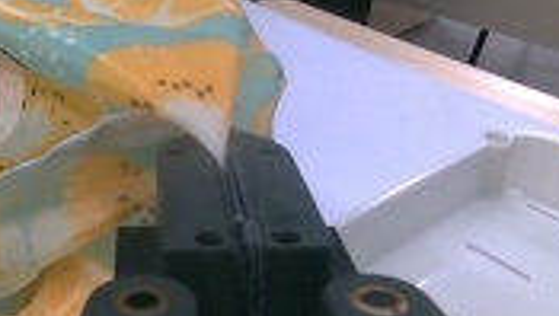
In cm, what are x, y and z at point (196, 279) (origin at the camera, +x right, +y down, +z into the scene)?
(-1.0, 1.5, 8.4)

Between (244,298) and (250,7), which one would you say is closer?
(244,298)

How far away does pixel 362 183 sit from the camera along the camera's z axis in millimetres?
427

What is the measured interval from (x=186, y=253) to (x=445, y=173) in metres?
0.31

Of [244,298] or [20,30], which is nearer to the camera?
[244,298]

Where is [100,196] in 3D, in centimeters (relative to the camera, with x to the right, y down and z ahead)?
(-3.5, 0.8, 13.4)

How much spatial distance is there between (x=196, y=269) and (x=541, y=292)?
30.6cm

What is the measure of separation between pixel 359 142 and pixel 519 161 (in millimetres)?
97

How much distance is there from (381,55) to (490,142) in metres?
0.19

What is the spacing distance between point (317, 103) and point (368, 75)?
61 millimetres

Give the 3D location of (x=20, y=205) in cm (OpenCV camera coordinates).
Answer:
(-5.2, 1.0, 13.2)

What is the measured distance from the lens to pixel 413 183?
367 millimetres

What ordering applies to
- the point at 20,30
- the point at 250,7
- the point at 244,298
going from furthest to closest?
the point at 250,7
the point at 20,30
the point at 244,298

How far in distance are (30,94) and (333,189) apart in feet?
0.92

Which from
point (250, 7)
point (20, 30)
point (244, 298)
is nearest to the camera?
point (244, 298)

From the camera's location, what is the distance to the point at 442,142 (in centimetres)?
46.8

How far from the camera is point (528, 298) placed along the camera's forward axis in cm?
35.0

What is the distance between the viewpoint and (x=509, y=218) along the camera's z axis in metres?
0.40

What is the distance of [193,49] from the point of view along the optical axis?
0.490ft

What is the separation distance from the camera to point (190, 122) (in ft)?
0.40

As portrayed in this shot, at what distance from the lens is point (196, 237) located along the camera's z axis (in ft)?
0.28

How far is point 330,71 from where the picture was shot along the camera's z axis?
0.55m
